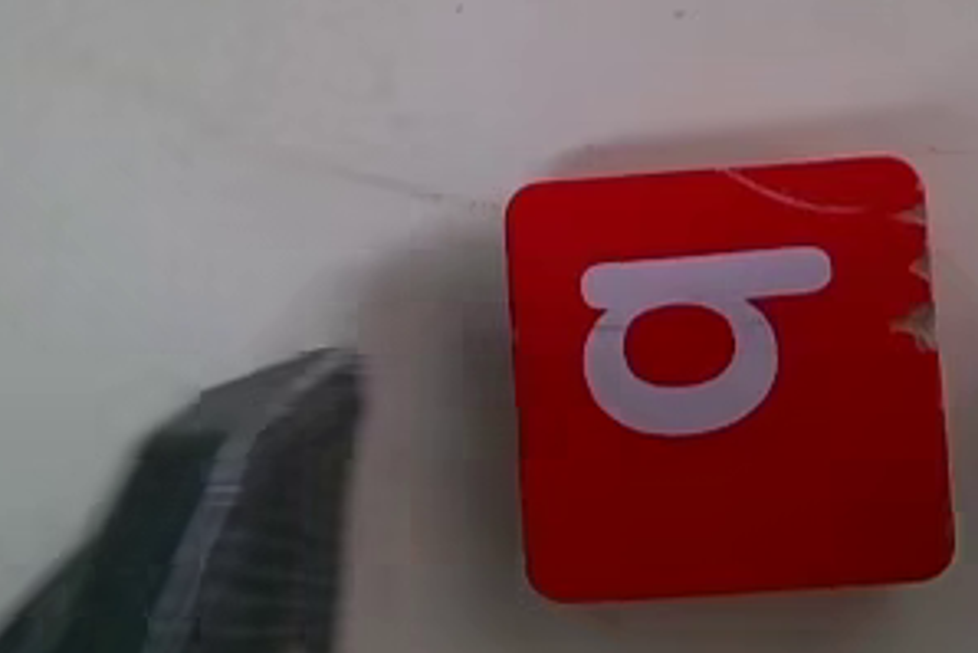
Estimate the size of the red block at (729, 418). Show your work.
Actual size ≈ 3.0 cm
Edge pixels: (711, 172), (743, 591)
Size in the image = √((743 - 711)² + (591 - 172)²) = 420 px
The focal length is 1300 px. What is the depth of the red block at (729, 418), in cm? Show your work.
Depth = focal length × actual size / size in the image = 1300 × 3.0 / 420 = 9.3 cm
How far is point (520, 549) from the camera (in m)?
0.10
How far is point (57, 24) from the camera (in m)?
0.10
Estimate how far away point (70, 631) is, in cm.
6.5
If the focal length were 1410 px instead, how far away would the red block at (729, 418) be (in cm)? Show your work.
Depth = focal length × actual size / size in the image = 1410 × 3.0 / 420 = 10.1 cm
